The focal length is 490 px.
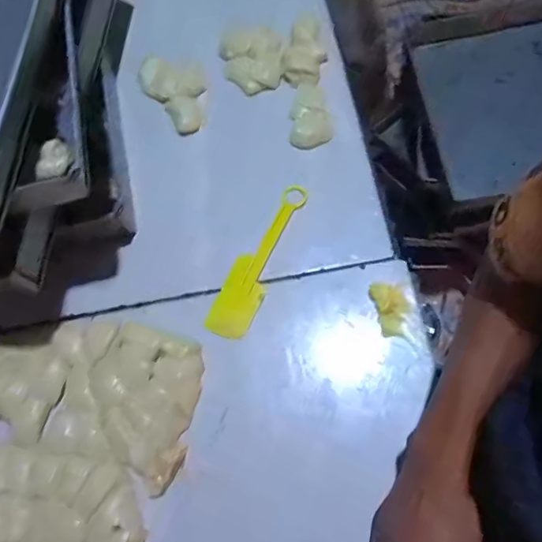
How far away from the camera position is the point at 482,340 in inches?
15.91

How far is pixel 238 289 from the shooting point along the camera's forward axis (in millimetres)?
527

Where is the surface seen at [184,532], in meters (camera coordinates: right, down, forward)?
(-0.082, 0.247, 0.461)

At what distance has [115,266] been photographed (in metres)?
0.57

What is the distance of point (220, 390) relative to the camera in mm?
500

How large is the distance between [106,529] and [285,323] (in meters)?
0.26

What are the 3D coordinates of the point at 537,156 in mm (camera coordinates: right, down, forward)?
(607, -260, 1120)

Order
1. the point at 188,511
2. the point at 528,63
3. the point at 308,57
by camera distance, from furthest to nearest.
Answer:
the point at 528,63 → the point at 308,57 → the point at 188,511

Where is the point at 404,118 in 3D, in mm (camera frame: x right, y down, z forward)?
(328, -374, 1215)

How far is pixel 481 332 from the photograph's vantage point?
0.41 meters

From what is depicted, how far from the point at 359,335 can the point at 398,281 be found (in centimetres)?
7.1

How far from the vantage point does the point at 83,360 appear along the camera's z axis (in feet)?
1.67

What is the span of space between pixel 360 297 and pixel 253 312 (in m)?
0.12

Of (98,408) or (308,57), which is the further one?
(308,57)

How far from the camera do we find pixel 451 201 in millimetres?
961

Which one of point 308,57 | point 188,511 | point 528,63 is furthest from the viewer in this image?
point 528,63

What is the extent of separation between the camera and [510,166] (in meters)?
1.16

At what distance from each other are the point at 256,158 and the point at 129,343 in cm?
29.0

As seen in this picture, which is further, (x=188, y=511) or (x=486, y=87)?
(x=486, y=87)

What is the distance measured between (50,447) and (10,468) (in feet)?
0.14

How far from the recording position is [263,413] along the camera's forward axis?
1.639 feet

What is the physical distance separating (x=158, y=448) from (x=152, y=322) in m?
0.13

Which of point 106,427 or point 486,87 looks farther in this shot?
point 486,87
